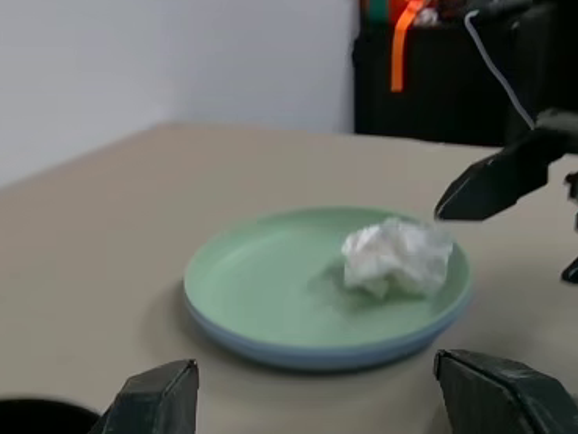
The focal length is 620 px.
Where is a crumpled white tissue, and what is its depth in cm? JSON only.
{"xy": [397, 254], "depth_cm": 38.4}
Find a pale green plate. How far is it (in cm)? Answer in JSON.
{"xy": [273, 274], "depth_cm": 46.9}
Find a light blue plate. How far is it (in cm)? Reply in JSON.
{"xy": [306, 356], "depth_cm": 35.1}
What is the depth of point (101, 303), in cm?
45.7
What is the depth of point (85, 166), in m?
0.77
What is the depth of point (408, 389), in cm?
34.6
